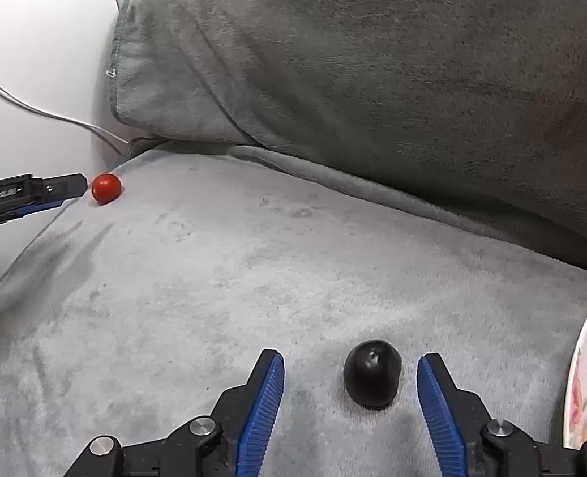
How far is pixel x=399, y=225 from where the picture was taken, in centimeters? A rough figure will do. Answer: In this image, the depth of pixel x=399, y=225 is roughly 20 cm.
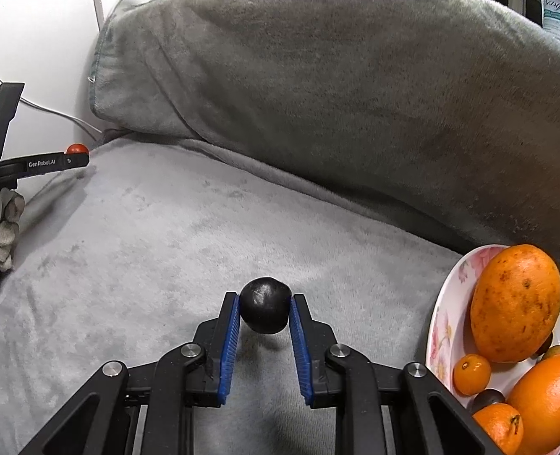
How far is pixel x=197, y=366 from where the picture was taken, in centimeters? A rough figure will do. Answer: In this image, the depth of pixel x=197, y=366 is roughly 7 cm.
